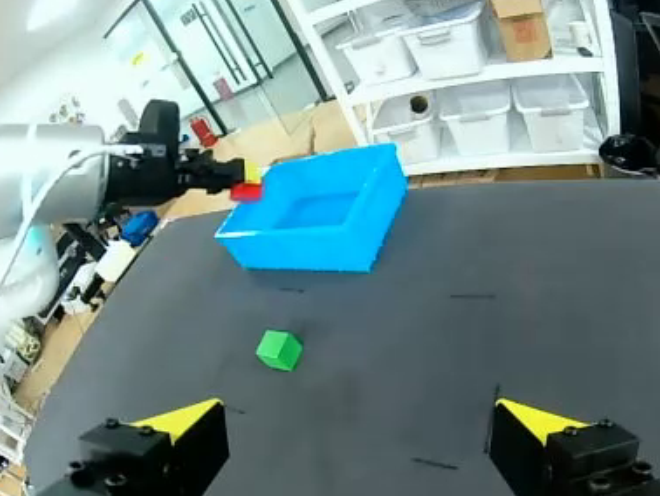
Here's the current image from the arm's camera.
Operator: Compared with the surface at [131, 470], is the surface at [145, 93] farther from the camera? Return a boolean.
Robot: True
Operator: which is deeper the surface at [100, 241] or the surface at [374, 55]
Robot: The surface at [100, 241] is the farther one.
Operator: What's the difference between how far the surface at [241, 369] is and how far the surface at [360, 374] is from the camera?
Robot: Depth difference is 0.073 metres.
Operator: Distance between the surface at [374, 55] and the surface at [360, 374] please
Robot: About 1.393 metres apart.
Operator: Estimate the camera's range to the surface at [247, 182].
Robot: The depth is 0.419 metres.
